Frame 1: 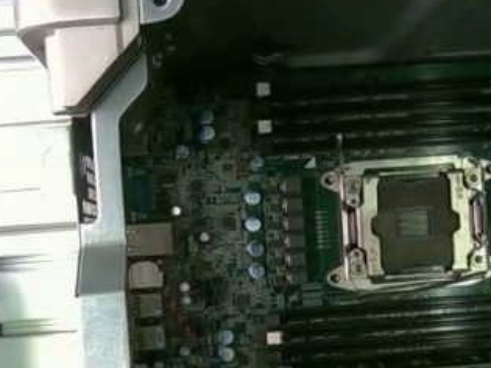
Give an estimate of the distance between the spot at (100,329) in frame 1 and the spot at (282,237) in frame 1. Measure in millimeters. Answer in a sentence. They're about 170 millimeters apart.
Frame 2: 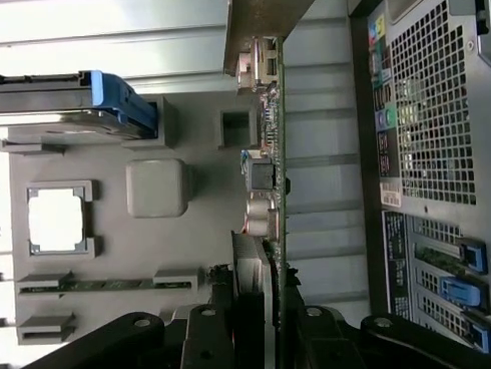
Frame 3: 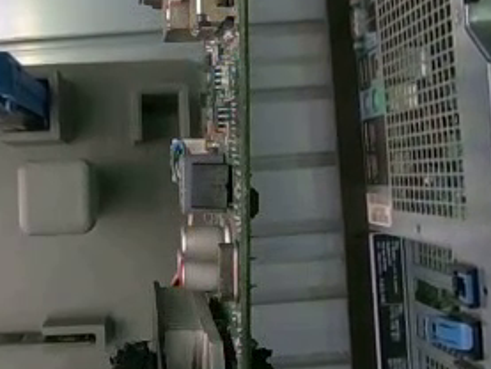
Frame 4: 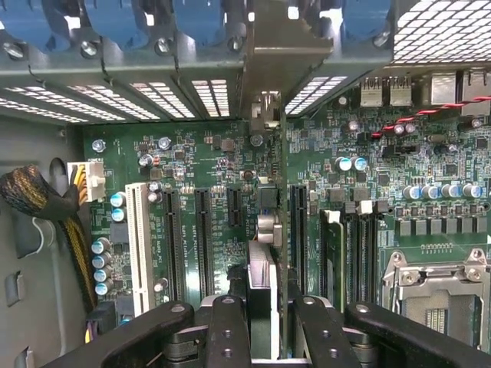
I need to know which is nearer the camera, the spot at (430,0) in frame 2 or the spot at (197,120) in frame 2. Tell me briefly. the spot at (430,0) in frame 2
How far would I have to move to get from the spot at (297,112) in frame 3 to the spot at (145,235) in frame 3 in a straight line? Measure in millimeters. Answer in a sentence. It comes to 115 millimeters.
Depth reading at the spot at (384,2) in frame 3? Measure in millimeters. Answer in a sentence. The camera is 361 millimeters from the spot at (384,2) in frame 3.
